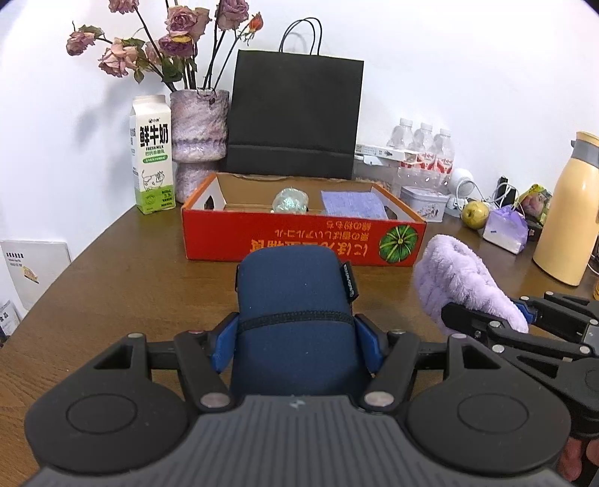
(1) How wide do my fingers need to spread to hold the green fruit at (398, 244)? Roughly is fine.
Solution: 6 cm.
(2) As seen in the photo, which lies farther from the camera: the milk carton at (150, 114) or the red box at (229, 222)?
Solution: The milk carton.
(3) I'd like to know which is nearer the camera: the green fruit at (398, 244) or the purple cloth at (450, 272).
Solution: The purple cloth.
